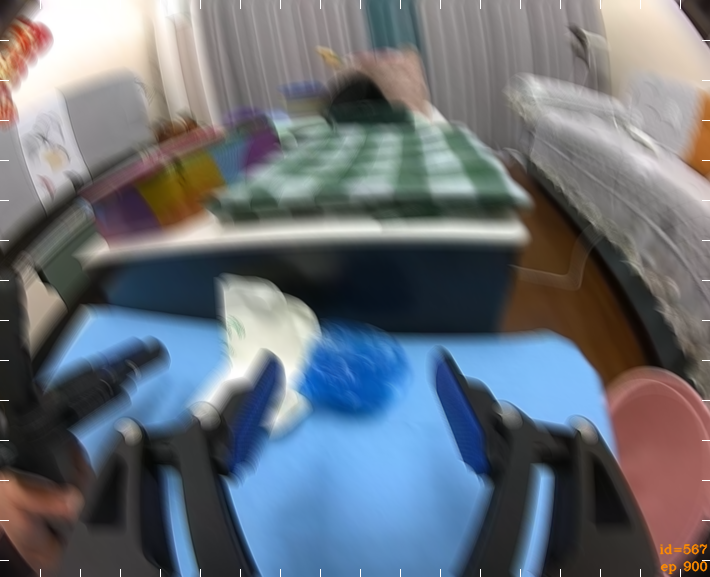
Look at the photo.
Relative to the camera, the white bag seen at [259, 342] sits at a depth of 23.6 cm.
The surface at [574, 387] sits 17.1 cm from the camera.
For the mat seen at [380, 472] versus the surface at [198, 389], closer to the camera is the mat seen at [380, 472].
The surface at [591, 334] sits 52.3 cm from the camera.
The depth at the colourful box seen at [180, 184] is 24.1 cm.
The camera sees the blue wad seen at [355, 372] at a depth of 18.2 cm.
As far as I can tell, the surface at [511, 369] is 19.9 cm from the camera.
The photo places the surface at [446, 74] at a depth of 141.3 cm.
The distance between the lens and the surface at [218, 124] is 157.6 cm.
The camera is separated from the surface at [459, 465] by 15.3 cm.
